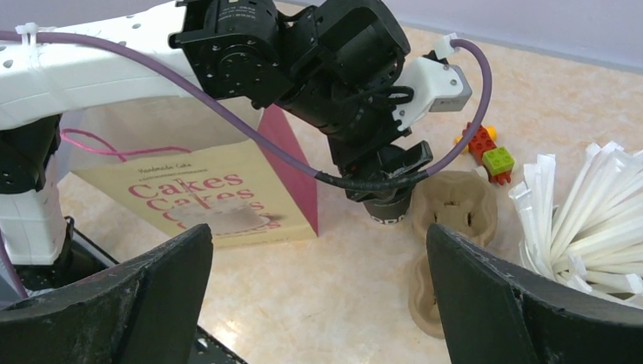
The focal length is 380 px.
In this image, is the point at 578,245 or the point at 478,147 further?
the point at 478,147

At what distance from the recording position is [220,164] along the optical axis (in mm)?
391

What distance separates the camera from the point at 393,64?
1.011 feet

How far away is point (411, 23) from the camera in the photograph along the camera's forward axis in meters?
0.822

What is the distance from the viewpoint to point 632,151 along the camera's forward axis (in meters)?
0.549

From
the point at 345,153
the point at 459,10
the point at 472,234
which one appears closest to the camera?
the point at 345,153

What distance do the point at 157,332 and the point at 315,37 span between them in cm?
24.0

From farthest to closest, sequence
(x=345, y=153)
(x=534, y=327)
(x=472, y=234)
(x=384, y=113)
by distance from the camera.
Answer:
(x=472, y=234) > (x=345, y=153) > (x=384, y=113) > (x=534, y=327)

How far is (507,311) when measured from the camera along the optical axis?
8.2 centimetres

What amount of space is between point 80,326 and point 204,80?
0.244m

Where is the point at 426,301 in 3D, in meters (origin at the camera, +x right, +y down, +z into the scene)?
(0.127, 0.144, 0.452)

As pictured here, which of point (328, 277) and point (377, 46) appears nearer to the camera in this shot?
point (377, 46)

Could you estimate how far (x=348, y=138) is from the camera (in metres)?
0.373

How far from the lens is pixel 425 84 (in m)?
0.340

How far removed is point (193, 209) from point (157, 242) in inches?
8.91

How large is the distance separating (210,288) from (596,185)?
52.0 centimetres

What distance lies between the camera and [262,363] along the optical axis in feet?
1.682

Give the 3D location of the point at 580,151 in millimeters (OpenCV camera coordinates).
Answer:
(402, -48, 569)

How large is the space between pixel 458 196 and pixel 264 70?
1.167 feet

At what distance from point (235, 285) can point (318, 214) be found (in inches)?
6.65

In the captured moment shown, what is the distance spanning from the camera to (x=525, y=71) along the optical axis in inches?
26.43

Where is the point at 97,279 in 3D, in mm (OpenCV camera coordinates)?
(-54, 23, 91)
